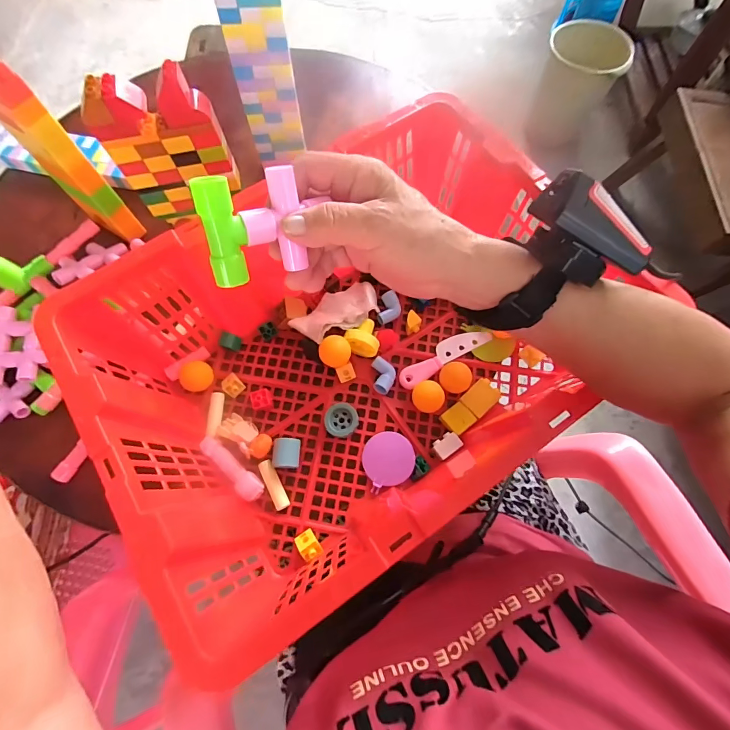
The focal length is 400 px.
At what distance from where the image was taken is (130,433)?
1.239 ft

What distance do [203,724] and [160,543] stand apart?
19.6cm

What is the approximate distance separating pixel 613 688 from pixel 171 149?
1.955 ft

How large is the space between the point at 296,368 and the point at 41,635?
0.315 m

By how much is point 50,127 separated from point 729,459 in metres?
0.658

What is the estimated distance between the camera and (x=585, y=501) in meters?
0.631

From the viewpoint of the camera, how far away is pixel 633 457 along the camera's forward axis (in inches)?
16.31

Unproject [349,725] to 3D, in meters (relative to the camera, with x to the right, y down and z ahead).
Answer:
(-0.009, 0.218, 0.239)

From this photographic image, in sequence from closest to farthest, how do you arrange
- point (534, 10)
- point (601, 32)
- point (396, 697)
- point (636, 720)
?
point (636, 720) < point (396, 697) < point (601, 32) < point (534, 10)

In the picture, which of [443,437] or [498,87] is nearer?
[443,437]

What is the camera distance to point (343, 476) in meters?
0.440

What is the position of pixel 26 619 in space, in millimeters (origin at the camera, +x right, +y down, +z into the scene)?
(-188, 141, 219)

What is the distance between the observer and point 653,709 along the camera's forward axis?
0.177 meters

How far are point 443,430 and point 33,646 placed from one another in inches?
14.59

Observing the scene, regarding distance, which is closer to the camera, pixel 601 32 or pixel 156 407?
pixel 156 407

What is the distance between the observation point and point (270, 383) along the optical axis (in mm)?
482

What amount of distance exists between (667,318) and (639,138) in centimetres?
134.6

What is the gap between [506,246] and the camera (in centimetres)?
23.5

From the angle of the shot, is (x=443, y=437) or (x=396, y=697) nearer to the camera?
(x=396, y=697)

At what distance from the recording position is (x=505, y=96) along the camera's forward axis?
148.8cm

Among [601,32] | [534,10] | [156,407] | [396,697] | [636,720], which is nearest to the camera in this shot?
[636,720]

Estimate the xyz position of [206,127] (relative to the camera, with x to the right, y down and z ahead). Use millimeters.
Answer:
(-179, -268, 446)

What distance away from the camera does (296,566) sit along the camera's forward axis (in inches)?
16.05
